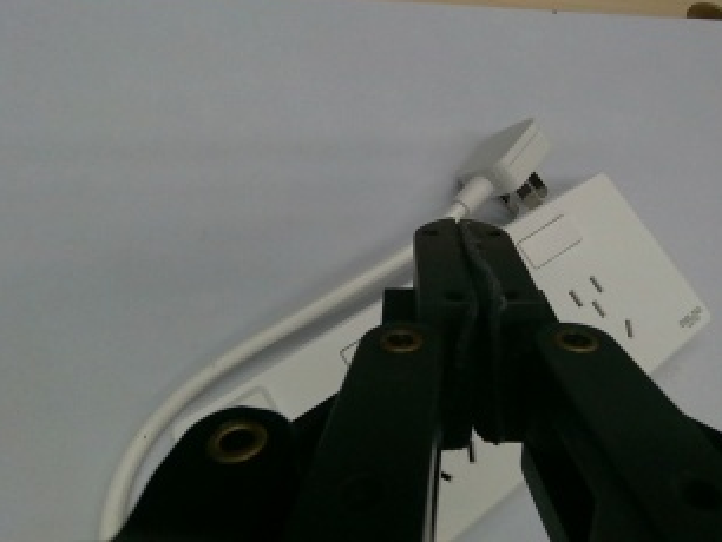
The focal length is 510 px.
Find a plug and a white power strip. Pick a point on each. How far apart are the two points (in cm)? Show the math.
Plug: at (508, 159), depth ≈ 22.0 cm
White power strip: at (614, 288), depth ≈ 22.3 cm
Offset across the image ≈ 7.3 cm
Depth offset = 22.3 − 22.0 = 0.3 cm
Distance = √(offset across the image² + depth offset²) = √(7.3² + 0.3²) = 7.3 cm
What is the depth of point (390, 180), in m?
0.245
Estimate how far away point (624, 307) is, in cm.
22.1
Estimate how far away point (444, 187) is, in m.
0.250
